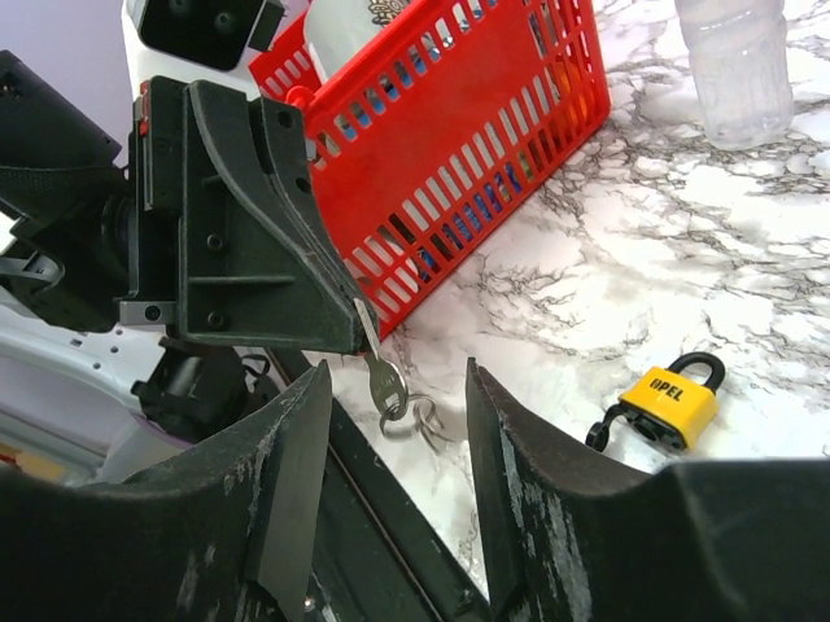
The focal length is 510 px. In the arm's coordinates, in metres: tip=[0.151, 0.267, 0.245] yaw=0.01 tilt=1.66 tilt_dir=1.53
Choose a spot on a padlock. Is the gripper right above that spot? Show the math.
Padlock: pixel (667, 407)
Spot straight below the gripper: (623, 595)
Error right in the picture ≈ 0.062 m
Error up in the picture ≈ 0.085 m
Picture right, in the arm's axes = (cos(yaw), sin(yaw)) = (cos(0.01), sin(0.01)) = (1.000, 0.010)
Picture up, in the arm's axes = (-sin(yaw), cos(yaw)) = (-0.010, 1.000)
Move = error right · picture right + error up · picture up = 0.062 · (1.000, 0.010) + 0.085 · (-0.010, 1.000) = (0.061, 0.086) m
Goal = tip + move = (0.151, 0.267) + (0.061, 0.086) = (0.212, 0.353) m
Distance to move = √(0.061² + 0.086²) = 0.105 m
Lined up (within 0.02 m)? 0.105 ≥ 0.02, so no
